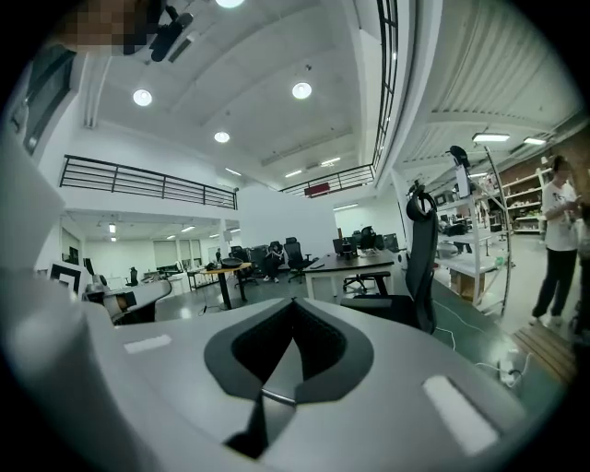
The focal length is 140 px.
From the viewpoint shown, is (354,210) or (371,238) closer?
(371,238)

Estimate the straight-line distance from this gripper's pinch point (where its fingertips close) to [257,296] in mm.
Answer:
2957

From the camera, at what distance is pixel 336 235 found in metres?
4.083

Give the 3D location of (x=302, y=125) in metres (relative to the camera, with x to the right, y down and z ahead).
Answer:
(0.322, -4.395, 4.971)

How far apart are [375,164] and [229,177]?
7425 millimetres

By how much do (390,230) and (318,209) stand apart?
346.1 centimetres

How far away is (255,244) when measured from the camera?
16.497 feet

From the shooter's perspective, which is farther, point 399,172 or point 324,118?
point 324,118

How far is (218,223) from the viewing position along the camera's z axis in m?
4.955

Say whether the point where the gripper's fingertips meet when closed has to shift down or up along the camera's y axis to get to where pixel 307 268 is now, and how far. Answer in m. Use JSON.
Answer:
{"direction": "down", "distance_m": 0.305}

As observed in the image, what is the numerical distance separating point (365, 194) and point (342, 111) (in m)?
3.426

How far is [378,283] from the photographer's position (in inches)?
37.71

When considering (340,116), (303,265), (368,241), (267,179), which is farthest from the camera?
(267,179)

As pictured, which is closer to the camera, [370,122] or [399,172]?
[399,172]

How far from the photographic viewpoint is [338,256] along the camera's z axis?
5.628 feet

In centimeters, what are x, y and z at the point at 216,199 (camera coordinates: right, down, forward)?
(-320.7, -130.1, 515.4)

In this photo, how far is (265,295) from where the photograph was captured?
265.0cm

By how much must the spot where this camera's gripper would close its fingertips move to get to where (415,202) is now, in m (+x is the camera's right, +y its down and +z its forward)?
(0.566, -0.189, 0.417)

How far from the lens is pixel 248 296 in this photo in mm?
2685

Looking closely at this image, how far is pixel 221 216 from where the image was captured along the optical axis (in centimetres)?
488.0

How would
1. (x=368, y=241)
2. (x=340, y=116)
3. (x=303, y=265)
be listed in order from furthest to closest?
(x=340, y=116), (x=303, y=265), (x=368, y=241)

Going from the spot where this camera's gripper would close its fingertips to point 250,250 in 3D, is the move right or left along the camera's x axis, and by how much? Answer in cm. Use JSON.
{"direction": "left", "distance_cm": 148.6}

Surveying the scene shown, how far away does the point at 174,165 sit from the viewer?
366.3 cm

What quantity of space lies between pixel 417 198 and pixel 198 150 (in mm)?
6473

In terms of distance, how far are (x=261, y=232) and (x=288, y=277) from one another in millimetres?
1941

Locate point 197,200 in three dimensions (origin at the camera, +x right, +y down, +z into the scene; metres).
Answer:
(-3.408, -1.088, 4.245)

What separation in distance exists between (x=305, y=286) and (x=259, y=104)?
5.757 metres
